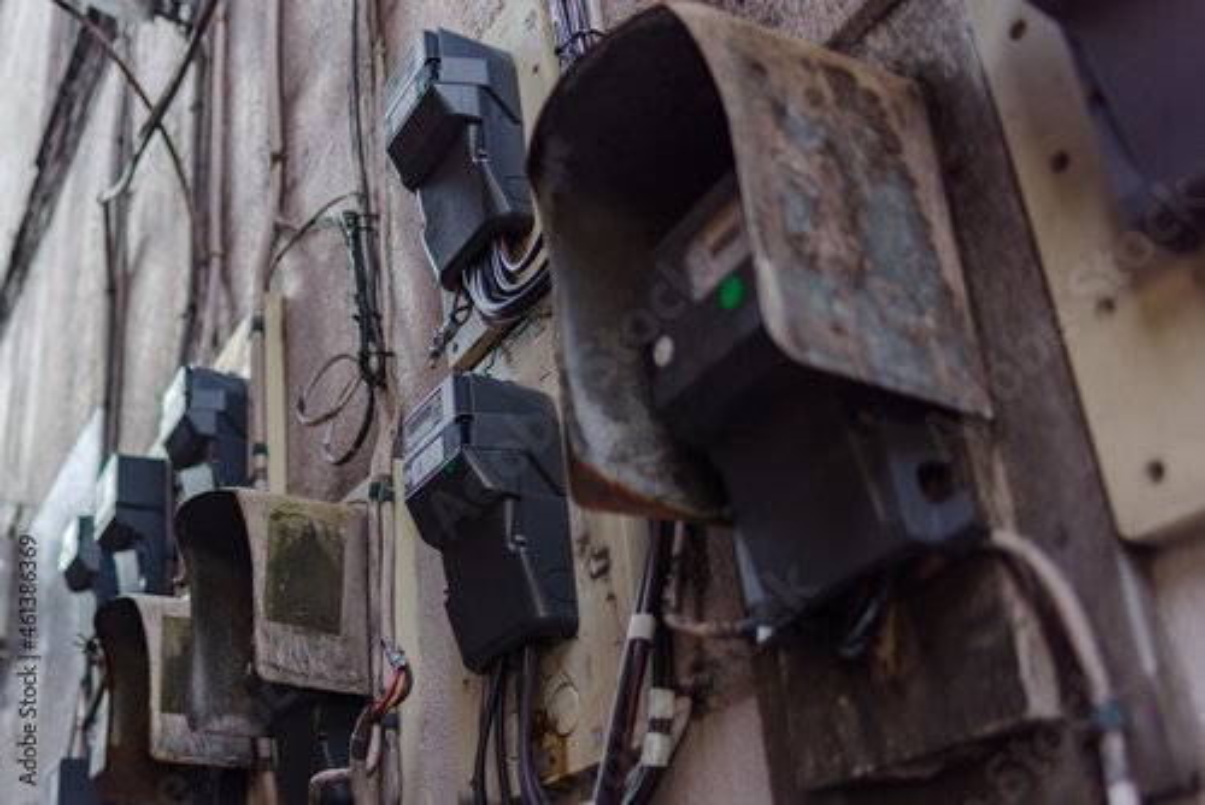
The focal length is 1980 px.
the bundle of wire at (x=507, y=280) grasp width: 6 centimetres
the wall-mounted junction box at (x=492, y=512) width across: 10 centimetres
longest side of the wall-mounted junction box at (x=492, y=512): 18 centimetres
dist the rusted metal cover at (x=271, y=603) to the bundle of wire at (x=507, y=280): 28 centimetres
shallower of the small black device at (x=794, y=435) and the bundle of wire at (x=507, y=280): the small black device
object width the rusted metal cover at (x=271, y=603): 18 centimetres
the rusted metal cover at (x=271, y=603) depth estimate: 140 centimetres
